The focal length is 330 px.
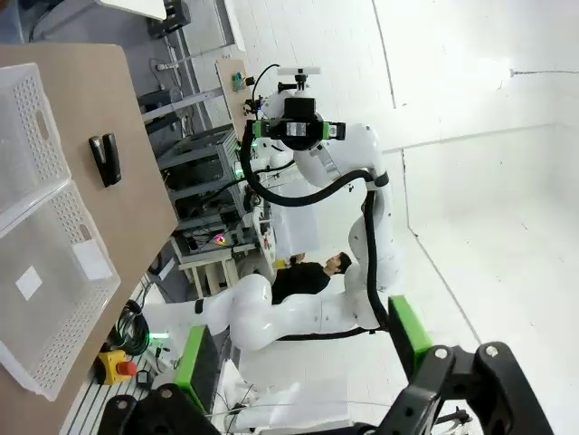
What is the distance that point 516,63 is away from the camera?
2.973 m

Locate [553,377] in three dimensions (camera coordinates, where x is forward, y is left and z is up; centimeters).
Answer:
(166.5, -195.4, -115.1)

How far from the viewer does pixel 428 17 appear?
2897mm

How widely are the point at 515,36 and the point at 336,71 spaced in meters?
2.324

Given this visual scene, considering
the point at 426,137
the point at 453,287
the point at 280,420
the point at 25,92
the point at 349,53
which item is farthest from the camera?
the point at 426,137

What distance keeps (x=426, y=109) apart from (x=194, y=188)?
8.859 feet

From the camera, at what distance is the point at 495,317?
242.1 centimetres

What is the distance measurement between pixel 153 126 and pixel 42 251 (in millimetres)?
2351

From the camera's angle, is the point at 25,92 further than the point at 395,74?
No

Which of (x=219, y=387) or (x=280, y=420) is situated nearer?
(x=280, y=420)

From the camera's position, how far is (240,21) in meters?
3.102

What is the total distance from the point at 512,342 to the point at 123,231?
280.3 cm

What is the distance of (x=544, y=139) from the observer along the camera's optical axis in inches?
132.57

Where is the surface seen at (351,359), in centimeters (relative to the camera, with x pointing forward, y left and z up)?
(271.7, -54.3, -121.5)

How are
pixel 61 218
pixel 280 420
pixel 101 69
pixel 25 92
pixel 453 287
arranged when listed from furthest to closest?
pixel 453 287
pixel 280 420
pixel 101 69
pixel 61 218
pixel 25 92

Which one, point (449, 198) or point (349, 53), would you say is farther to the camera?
point (449, 198)

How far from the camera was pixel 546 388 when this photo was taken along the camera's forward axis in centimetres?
162.1

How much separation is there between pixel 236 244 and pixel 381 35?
2.652 meters

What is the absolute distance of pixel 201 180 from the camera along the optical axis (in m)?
2.769

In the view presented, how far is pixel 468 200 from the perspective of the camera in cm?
389.8

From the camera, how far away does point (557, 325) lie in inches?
79.33

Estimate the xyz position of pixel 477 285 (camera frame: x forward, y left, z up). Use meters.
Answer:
(2.853, -1.848, -0.619)

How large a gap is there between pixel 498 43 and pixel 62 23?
410.7 cm
